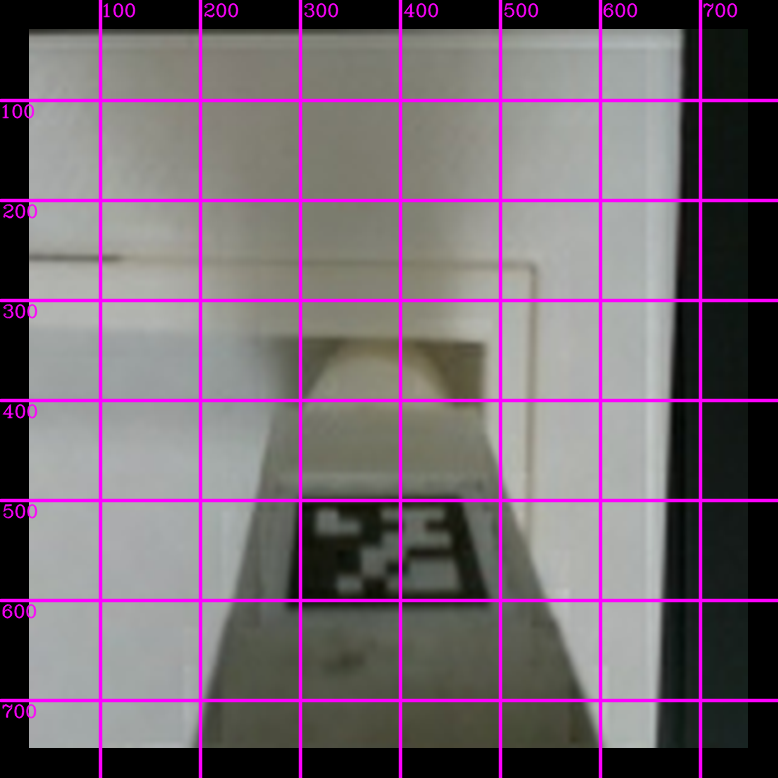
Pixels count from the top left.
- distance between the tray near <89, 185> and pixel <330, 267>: 4.0 cm
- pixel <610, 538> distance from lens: 12.3 cm
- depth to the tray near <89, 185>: 12.2 cm
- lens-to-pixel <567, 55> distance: 11.7 cm
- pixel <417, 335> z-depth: 12.2 cm
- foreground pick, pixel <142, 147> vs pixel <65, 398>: Pixel <142, 147>
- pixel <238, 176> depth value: 12.1 cm
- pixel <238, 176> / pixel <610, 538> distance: 6.7 cm
